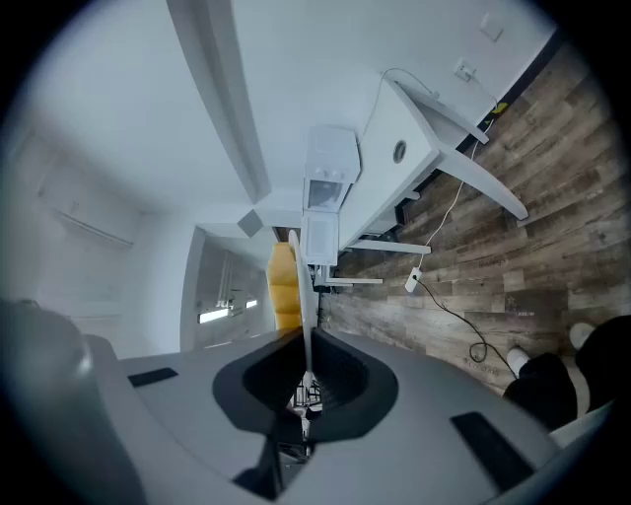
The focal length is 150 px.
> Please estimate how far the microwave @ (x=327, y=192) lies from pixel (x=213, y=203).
108.8 cm
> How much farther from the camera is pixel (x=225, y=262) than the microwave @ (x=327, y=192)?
225.9 cm
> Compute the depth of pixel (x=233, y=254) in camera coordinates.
330.9 cm
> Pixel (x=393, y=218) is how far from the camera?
137.1 cm
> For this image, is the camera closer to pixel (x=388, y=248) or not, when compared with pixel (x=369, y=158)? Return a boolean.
false
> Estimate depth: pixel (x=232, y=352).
6.0 cm
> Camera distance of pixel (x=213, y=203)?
119.0 cm
